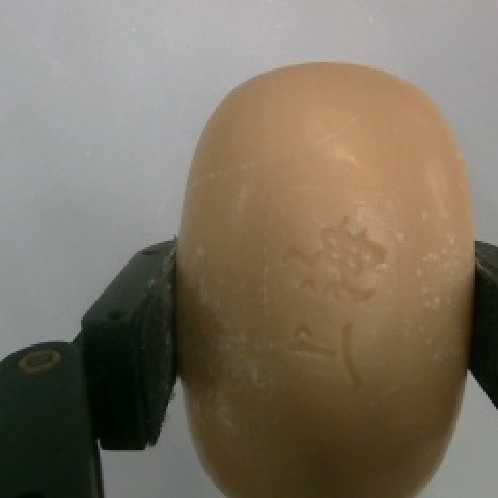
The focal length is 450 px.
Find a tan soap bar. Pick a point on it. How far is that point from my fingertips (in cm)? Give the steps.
Where the fingertips would meet: pixel (319, 274), depth ≈ 11.2 cm
Tan soap bar: pixel (324, 245), depth ≈ 7.4 cm
Forward = object depth − fingertip depth = 7.4 − 11.2 = -3.8 cm
Right of the fingertips ≈ -0.2 cm
Down from the fingertips ≈ -0.7 cm
Total distance = √(forward² + right² + down²) = √((-3.8)² + (-0.2)² + (-0.7)²) = 3.9 cm
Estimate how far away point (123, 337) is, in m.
0.067
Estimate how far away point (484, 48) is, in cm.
14.8
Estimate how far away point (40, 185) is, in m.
0.139
